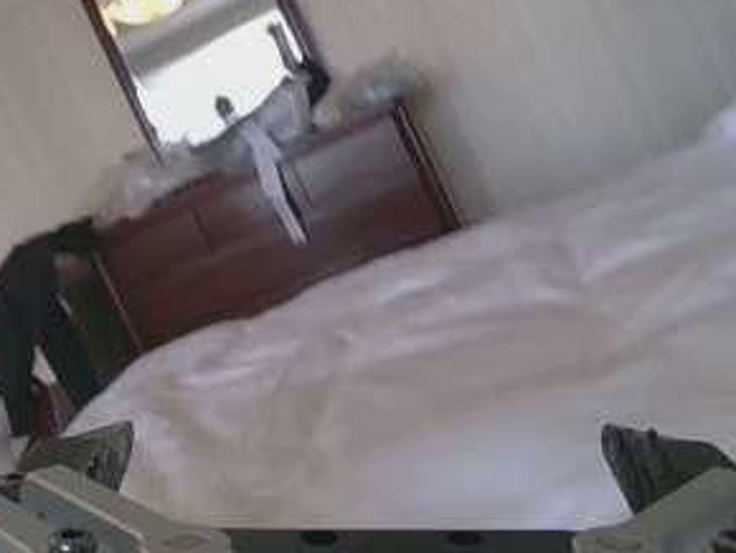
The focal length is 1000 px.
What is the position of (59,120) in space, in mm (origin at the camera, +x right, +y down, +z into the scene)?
(-1182, -600, 3728)

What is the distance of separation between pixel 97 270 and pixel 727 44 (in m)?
2.318

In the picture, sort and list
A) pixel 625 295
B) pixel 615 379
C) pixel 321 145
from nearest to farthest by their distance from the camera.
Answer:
pixel 615 379 → pixel 625 295 → pixel 321 145

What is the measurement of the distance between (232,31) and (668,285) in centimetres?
296.2

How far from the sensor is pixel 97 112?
3.710m

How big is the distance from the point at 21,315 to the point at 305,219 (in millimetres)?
936

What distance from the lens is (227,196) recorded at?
3.227 metres

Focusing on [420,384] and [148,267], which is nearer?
[420,384]

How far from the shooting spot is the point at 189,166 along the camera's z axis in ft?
10.766

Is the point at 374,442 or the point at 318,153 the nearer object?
the point at 374,442

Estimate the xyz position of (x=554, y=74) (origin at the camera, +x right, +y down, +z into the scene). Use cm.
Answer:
(66.6, -72.5, 354.8)

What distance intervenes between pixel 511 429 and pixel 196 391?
75.6cm

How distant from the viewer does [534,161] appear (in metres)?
3.612

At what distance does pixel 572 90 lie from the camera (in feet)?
11.656

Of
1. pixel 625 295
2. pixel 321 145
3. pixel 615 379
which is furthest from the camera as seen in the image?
pixel 321 145

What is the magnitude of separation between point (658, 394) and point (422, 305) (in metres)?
0.593

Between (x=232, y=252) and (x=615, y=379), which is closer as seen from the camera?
(x=615, y=379)

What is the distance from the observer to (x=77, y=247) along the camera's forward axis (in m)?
3.207

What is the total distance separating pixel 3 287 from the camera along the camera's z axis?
9.975ft

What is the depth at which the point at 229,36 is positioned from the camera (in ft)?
11.724

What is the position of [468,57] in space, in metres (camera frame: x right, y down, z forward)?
(0.360, -0.794, 3.561)

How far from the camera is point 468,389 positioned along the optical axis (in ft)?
2.750

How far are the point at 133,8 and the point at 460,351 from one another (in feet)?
9.713
